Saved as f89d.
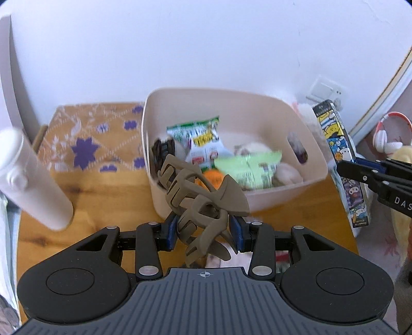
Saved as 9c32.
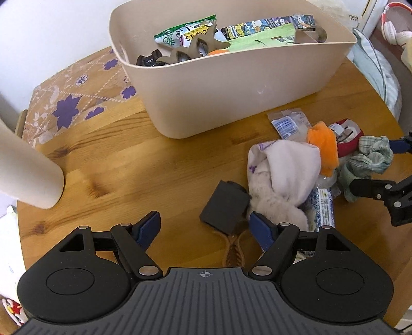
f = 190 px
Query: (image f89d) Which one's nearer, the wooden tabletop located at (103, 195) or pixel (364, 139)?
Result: wooden tabletop located at (103, 195)
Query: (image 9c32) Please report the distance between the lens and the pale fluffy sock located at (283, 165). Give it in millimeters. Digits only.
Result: 155
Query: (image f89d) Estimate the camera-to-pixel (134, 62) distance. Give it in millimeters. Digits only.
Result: 375
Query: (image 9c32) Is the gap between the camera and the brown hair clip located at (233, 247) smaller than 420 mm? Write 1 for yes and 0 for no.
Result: 1
